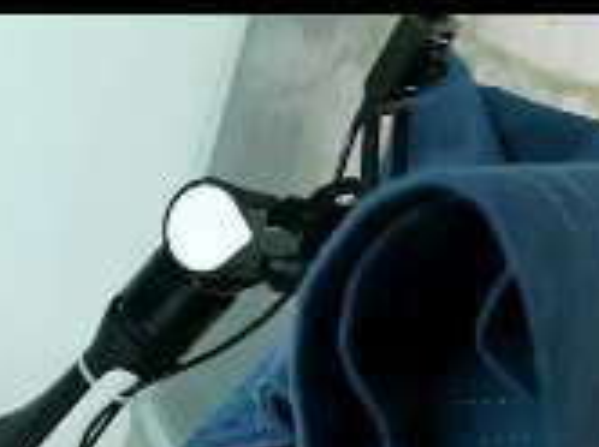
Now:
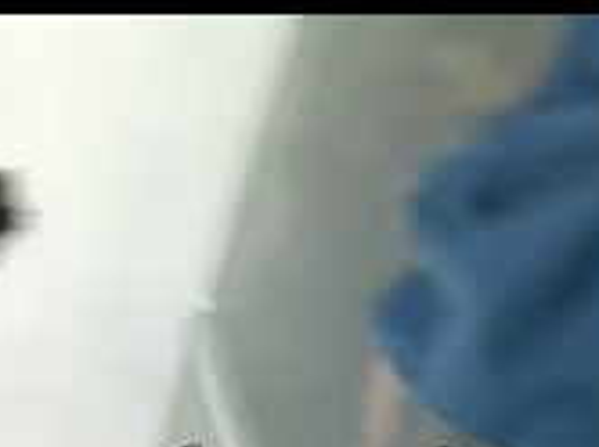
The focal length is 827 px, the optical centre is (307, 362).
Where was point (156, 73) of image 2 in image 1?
[126, 199]
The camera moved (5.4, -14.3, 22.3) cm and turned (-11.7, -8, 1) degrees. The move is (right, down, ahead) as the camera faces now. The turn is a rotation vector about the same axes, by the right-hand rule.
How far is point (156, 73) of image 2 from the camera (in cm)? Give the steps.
In image 1: (126, 199)
Lens distortion: small
With the camera's turn undone = (126, 199) rotated by (11.7, 8, -1) degrees = (233, 21)
Shift in x = 233 - 156 = 77 px
Pixels from centre = 233 - 307 = -74 px
Depth = (focal length * move right - pixels from centre * move ahead) / shift = (827 * 5.4 - (-74) * 22.3) / 77 = (4465.8 - (-1650.2)) / 77 = 6116 / 77 = 79.4 cm
